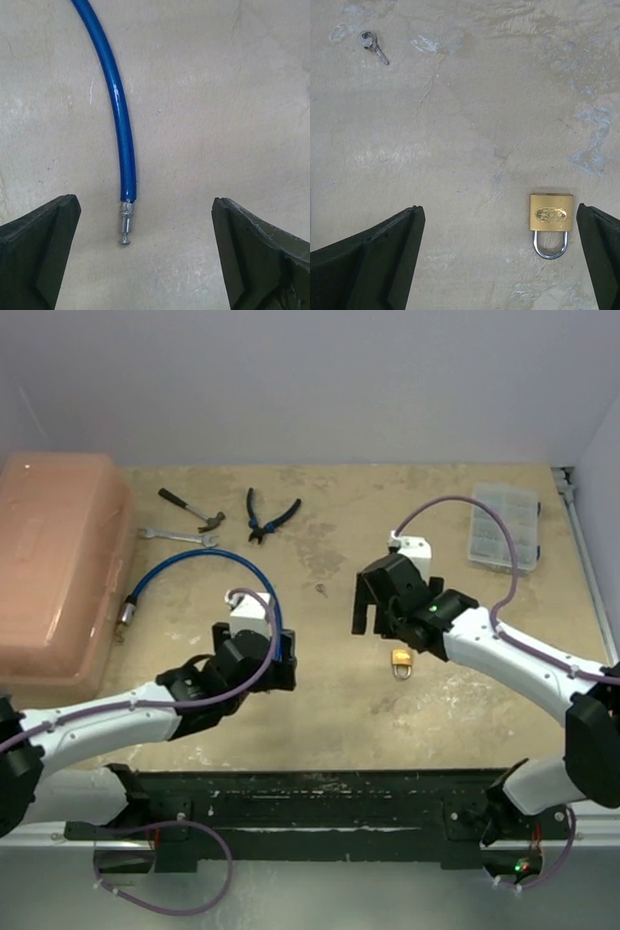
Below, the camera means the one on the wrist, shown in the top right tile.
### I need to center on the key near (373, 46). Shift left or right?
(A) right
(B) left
(B) left

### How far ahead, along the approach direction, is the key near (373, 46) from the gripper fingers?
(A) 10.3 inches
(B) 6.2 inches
(B) 6.2 inches

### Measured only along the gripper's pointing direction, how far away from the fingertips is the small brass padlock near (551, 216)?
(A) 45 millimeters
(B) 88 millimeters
(A) 45 millimeters

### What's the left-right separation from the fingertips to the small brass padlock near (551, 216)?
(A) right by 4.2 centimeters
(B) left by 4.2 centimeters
(A) right by 4.2 centimeters

